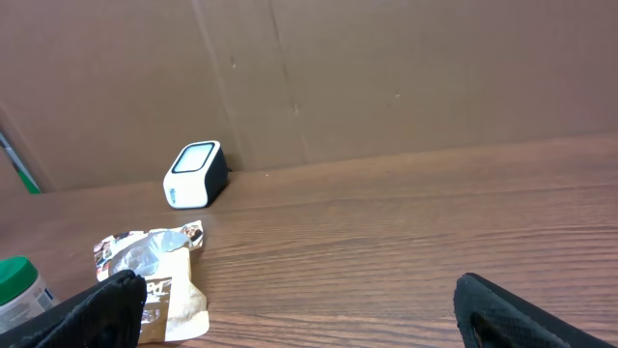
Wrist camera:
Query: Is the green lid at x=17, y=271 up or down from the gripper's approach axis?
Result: down
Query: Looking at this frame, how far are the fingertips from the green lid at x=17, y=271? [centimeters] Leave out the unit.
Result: 41.3
